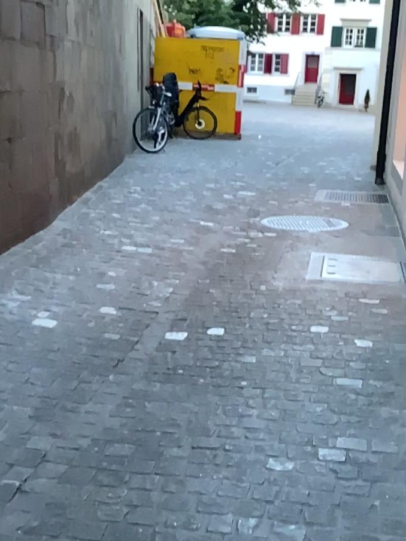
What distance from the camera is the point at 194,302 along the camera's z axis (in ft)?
16.2

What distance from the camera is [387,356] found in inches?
163

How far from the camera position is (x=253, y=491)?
2.88m

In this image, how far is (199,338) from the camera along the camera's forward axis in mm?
4359

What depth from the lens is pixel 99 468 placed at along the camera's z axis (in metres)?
3.01

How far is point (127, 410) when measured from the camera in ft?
11.4

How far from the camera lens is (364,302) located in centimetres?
499
